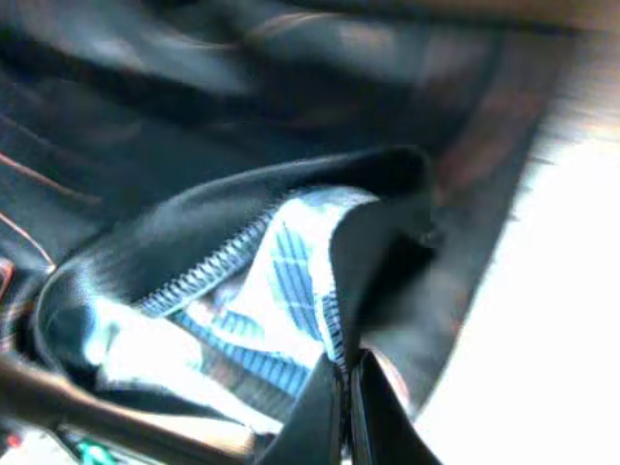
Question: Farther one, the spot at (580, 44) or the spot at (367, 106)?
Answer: the spot at (367, 106)

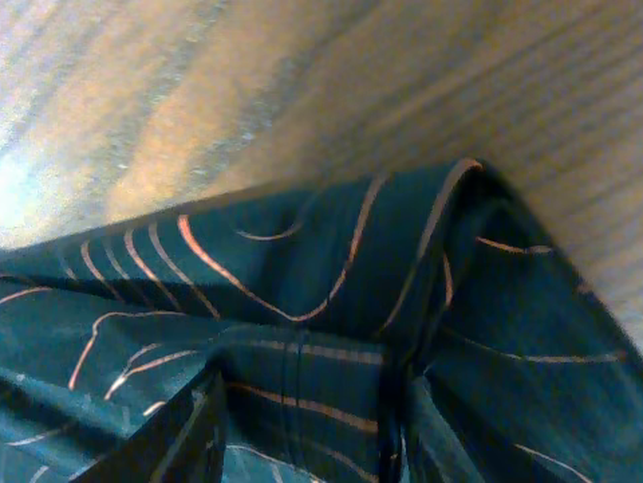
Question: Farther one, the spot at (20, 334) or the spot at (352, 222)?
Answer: the spot at (20, 334)

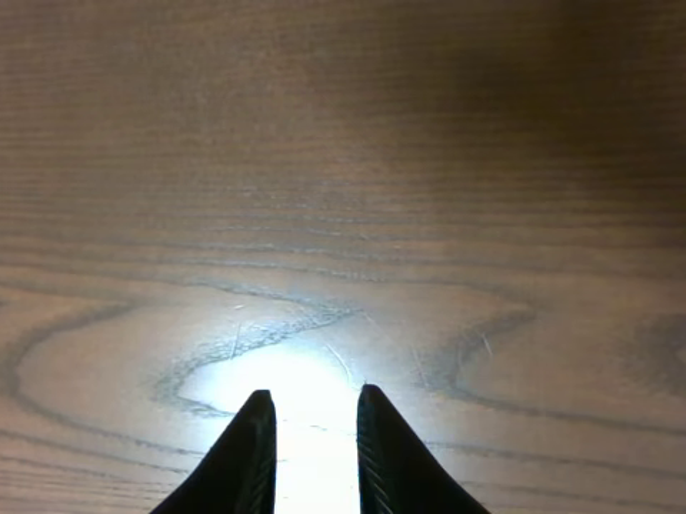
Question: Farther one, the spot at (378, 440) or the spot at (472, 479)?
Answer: the spot at (472, 479)

